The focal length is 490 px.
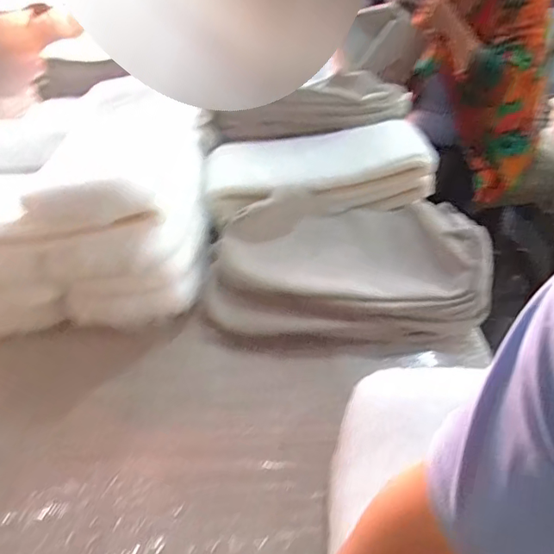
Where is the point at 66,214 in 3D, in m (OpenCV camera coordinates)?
(-0.326, -0.096, 0.767)

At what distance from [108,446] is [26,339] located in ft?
0.986

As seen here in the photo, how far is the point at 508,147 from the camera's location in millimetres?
1568

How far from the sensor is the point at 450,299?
767 millimetres

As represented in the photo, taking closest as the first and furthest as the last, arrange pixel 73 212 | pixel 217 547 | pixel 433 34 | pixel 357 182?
pixel 217 547, pixel 73 212, pixel 357 182, pixel 433 34

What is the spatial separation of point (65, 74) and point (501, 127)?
128.4 centimetres

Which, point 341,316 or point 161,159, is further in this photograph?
point 161,159

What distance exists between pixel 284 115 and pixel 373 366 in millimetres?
620

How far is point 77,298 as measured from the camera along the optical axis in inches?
32.64

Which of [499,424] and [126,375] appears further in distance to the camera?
[126,375]

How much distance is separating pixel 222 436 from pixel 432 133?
3.961ft

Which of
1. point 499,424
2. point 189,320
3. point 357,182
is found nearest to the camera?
point 499,424

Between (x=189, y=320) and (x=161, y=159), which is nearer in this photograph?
(x=189, y=320)

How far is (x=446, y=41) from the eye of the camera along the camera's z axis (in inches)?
56.24

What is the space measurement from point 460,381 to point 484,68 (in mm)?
1081

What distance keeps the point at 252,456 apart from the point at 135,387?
0.738 ft

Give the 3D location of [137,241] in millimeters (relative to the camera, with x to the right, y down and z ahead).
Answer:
(-226, -57, 801)

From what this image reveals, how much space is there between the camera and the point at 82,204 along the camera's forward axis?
0.762m

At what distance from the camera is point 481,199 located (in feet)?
5.346

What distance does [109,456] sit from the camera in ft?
2.249

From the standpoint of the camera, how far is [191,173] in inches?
44.49

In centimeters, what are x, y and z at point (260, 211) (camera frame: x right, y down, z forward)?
(-3.1, -12.6, 94.7)

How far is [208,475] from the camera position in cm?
66.1
